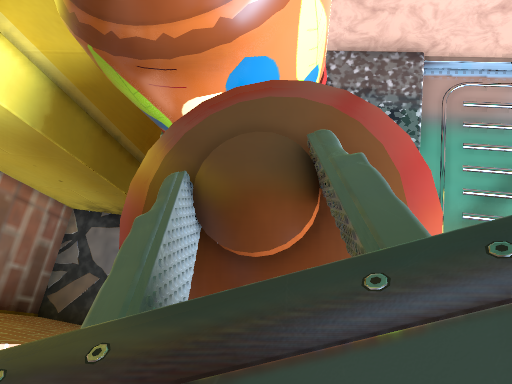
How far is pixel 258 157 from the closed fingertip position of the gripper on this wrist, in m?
0.013

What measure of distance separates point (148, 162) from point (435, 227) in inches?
6.17

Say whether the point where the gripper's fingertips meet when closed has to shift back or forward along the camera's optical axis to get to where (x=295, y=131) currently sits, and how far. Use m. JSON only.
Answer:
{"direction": "forward", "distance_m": 0.026}

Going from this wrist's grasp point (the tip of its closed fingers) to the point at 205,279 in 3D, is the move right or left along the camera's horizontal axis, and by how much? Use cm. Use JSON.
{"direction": "left", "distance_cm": 2.3}

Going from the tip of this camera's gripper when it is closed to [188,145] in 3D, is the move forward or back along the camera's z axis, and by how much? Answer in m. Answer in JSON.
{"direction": "forward", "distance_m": 0.039}

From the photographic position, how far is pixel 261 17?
26.1cm

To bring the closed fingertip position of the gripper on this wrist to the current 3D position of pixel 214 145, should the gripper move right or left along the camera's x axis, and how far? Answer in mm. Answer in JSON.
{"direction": "left", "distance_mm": 21}

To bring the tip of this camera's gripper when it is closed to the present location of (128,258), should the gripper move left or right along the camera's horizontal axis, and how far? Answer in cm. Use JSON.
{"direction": "left", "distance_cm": 3.7}

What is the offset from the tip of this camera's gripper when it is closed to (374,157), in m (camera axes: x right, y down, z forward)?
(0.061, -0.010, 0.016)

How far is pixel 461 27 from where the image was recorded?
636 mm

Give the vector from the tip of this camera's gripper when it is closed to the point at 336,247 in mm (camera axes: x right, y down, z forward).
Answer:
(39, 33, 0)

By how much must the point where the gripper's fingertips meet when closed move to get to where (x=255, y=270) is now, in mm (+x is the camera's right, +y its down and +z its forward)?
(1, 44, 2)

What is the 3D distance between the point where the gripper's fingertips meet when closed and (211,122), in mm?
57

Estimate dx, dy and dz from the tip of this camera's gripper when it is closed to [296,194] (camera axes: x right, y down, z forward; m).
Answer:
(0.018, 0.009, -0.018)

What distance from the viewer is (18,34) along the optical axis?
873mm

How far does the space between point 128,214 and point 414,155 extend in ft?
0.510

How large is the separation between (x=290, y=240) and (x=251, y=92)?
10.6cm

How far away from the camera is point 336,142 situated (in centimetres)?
15.9

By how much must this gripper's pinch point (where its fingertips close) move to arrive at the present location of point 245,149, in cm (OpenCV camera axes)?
(-0.3, -1.1, -0.6)

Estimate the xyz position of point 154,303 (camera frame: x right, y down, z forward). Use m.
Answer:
(-0.027, 0.030, 0.109)
